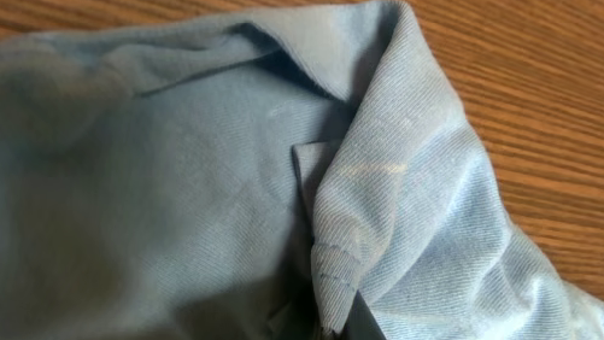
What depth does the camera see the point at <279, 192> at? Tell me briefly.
Estimated at 10.3 centimetres.

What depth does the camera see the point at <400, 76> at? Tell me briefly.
Estimated at 10.6 centimetres.

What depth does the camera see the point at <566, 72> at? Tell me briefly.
Estimated at 14.5 centimetres.

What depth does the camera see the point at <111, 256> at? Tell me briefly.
Estimated at 9.1 centimetres.

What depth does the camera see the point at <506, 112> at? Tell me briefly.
Estimated at 13.4 centimetres.

